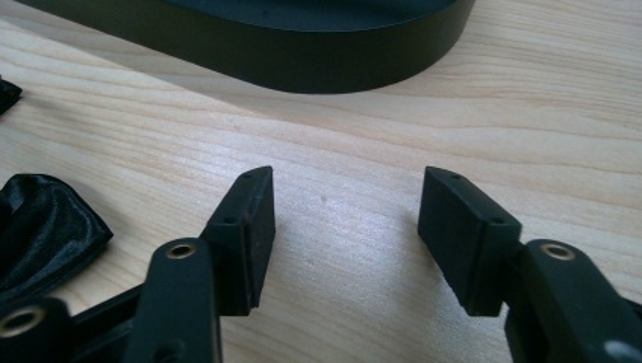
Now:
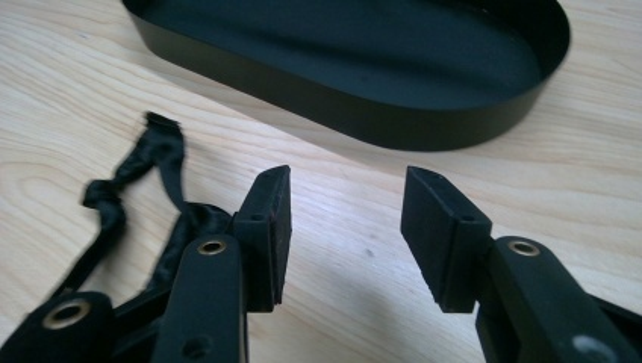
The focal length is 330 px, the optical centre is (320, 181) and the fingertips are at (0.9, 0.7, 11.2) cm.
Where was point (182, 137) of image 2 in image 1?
[25, 94]
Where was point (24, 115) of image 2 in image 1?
out of view
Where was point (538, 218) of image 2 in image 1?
[463, 161]
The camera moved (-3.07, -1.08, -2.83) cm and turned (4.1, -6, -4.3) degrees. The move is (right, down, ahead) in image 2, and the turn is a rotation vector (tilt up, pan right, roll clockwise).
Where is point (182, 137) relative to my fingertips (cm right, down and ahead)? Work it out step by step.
In image 1: (25, 94)
Lens distortion: small
Corrected for the turn = (25, 94) rotated by (-4.1, 6, 4.3) degrees = (92, 106)
Shift in x = 92 - 182 = -90 px
Pixels from centre = 92 - 320 = -228 px
Depth = (focal length * move right - pixels from centre * move ahead) / shift = (330 * (-3.07) - (-228) * (-2.83)) / (-90) = (-1013.1 - 645.24) / (-90) = -1658.34 / (-90) = 18.4 cm
Right of the camera = (x - centre x) * depth / focal length = (182 - 320) * 18.4 / 330 = -7.7 cm
Down from the camera = (y - centre y) * depth / focal length = (137 - 181) * 18.4 / 330 = -2.5 cm
Offset = (right, down, depth) - fingertips = (-7.7, -2.5, 18.4) - (0.9, 0.7, 11.2) = (-8.6, -3.2, 7.2) cm
If I closed now, would that point be between the fingertips? no
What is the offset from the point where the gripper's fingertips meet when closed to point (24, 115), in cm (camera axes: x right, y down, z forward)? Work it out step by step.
In image 1: out of view, so can't triangulate
Depth by eye ≈ 20.1 cm
Right of the camera ≈ -18.2 cm
Down from the camera ≈ -4.0 cm
Offset = (right, down, depth) - fingertips = (-18.2, -4.0, 20.1) - (0.9, 0.7, 11.2) = (-19.1, -4.7, 8.9) cm
If I closed now, would that point be between the fingertips? no
